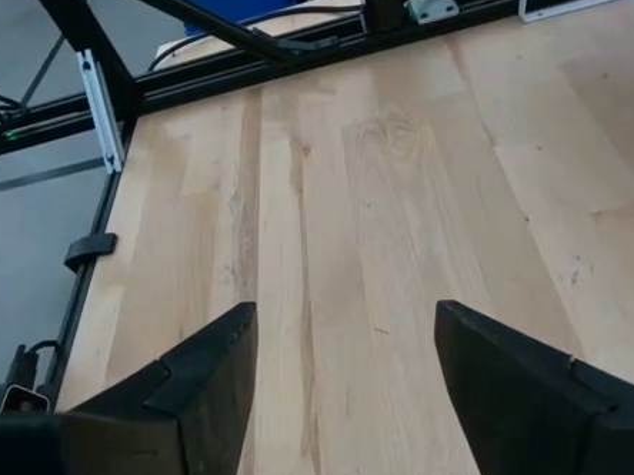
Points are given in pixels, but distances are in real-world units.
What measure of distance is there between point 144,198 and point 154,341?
192mm

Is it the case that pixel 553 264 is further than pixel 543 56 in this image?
No

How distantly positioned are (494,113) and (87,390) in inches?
18.28

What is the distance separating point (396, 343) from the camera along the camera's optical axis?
35.1 cm

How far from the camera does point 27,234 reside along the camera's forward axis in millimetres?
1859

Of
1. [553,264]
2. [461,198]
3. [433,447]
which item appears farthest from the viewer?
[461,198]

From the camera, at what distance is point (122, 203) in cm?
52.9

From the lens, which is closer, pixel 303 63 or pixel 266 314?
pixel 266 314

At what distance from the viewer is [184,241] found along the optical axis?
1.532 ft

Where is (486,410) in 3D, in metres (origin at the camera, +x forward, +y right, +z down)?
(0.083, 0.030, 0.031)

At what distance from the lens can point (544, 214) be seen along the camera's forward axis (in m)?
0.388

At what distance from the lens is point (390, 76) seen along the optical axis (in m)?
0.550

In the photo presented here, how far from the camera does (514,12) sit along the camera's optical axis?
55.9cm

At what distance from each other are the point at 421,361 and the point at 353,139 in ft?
0.844

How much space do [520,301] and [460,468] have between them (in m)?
0.129

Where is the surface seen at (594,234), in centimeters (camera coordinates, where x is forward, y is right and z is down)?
(36.6, 21.7, -0.2)

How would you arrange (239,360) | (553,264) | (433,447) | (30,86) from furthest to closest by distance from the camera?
(30,86) > (553,264) > (433,447) > (239,360)

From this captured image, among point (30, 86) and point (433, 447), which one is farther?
point (30, 86)

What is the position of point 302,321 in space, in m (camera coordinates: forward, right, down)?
(0.381, -0.013, 0.070)

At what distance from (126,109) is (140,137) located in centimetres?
5.1

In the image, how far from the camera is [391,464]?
0.301 metres

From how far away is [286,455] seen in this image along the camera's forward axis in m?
0.319

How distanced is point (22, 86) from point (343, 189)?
293.5 cm
